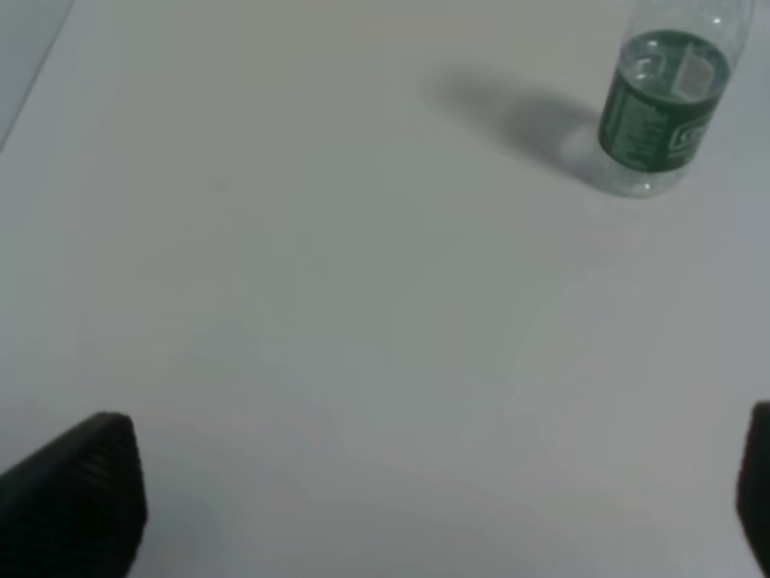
Pulling the bottle at pixel (682,45) toward the side edge of the photo it's farthest from: right or left? left
Someone sees this photo reflected in a mirror. Which half, left or right, should they look at to find the bottle at pixel (682,45)? left
